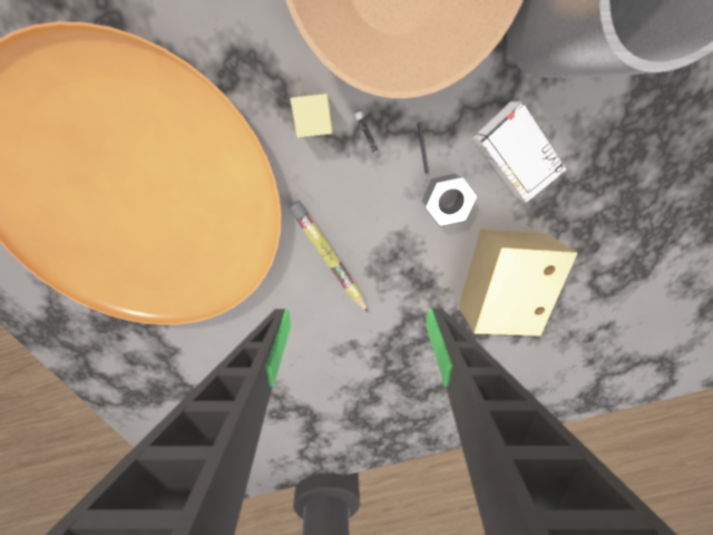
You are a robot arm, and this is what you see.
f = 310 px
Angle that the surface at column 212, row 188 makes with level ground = 0°
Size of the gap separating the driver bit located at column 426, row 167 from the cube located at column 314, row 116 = 6.0cm
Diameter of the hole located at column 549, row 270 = 1.0cm
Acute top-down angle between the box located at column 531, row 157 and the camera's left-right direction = 45°
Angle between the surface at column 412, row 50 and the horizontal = 44°
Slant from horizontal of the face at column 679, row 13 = 88°
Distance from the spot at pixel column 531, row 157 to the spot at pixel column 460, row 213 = 6.0cm
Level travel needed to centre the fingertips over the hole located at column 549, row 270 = 15.5cm
